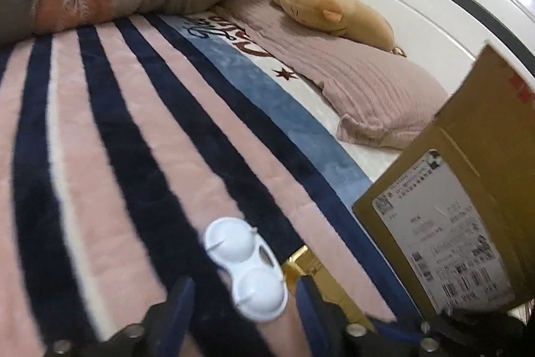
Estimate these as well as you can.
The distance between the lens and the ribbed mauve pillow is 0.281 m.
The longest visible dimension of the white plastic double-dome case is 0.065 m.
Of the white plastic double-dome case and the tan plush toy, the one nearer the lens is the white plastic double-dome case.
